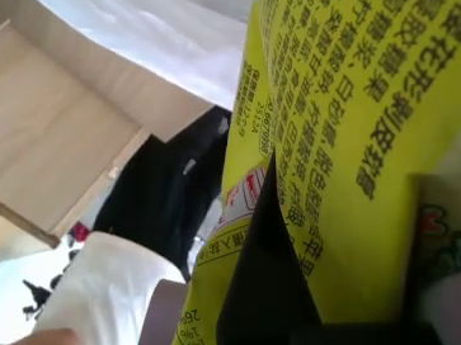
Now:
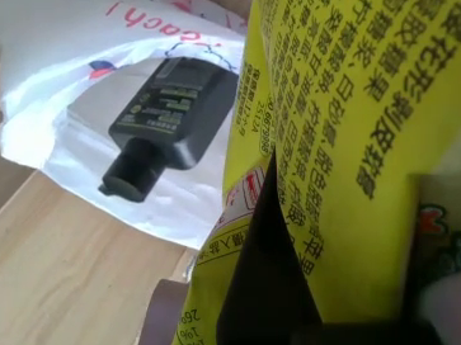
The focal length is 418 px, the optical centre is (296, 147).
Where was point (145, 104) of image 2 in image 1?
out of view
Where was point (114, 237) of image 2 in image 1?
[74, 102]
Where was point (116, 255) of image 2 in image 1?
[74, 118]
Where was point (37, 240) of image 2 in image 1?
out of view
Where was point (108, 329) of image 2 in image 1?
[59, 180]
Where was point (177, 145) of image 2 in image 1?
out of view
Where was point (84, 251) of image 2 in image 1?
[44, 107]
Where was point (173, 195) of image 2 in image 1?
[120, 14]
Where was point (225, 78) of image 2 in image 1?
out of view
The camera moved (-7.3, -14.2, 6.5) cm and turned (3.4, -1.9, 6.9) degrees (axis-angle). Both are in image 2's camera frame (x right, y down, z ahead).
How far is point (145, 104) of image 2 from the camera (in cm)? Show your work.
Match in image 1: out of view, so can't triangulate
Depth ≈ 30.8 cm
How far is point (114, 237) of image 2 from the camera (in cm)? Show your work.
Match in image 1: (74, 102)
Lens distortion: small
Corrected for the turn = (74, 102) rotated by (-3.4, 1.9, -6.9) degrees = (90, 153)
Disparity in y = 153 − 237 = -84 px
Pixels from centre = 153 − 147 = 6 px
Depth = (focal length × move down − pixels from centre × move ahead) / disparity = (418 × (-14.2) − 6 × 6.5) / (-84) = (-5935.6 − 39) / (-84) = -5974.6 / (-84) = 71.1 cm
